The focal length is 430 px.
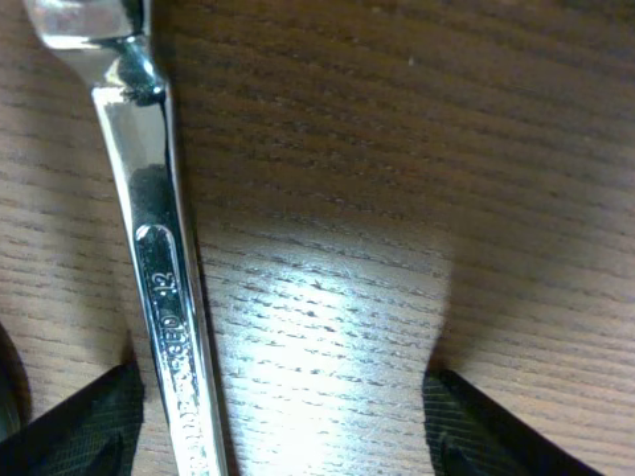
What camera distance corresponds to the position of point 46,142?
66 millimetres

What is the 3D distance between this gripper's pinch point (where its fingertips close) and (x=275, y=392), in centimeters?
0.2

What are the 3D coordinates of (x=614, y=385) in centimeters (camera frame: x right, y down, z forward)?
(6.6, 3.3, 10.0)

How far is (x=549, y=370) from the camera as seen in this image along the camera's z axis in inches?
3.82

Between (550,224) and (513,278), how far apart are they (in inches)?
0.48

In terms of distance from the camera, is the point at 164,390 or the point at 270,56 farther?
the point at 164,390

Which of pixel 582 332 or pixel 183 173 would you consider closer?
pixel 183 173

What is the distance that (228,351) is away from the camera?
0.090m

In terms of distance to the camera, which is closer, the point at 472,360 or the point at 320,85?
the point at 320,85

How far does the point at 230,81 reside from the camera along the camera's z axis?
6.4 cm

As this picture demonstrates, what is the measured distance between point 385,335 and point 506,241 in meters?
0.030

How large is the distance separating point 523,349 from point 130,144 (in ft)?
0.285

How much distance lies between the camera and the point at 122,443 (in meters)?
0.082

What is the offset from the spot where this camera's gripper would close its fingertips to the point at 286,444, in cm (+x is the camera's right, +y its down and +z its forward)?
(0.1, 1.7, 1.1)

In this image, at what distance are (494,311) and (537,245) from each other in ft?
0.052

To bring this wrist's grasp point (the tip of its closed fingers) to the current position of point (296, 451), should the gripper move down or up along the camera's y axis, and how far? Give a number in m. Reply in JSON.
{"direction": "down", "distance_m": 0.020}

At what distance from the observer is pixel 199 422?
0.092m

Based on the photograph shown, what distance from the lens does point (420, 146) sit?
71mm

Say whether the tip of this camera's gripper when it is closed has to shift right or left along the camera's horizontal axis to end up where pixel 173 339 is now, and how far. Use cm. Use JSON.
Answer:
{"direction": "left", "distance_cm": 1.9}

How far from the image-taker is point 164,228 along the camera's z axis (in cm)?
7.0

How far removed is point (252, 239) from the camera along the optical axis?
7.8 cm

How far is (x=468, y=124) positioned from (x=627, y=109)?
0.024 m

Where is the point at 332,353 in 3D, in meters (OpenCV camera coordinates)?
(0.003, 0.025, 0.092)

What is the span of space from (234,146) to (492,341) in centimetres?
6.6

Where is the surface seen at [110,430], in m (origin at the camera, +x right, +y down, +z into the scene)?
(-0.039, 0.036, 0.077)
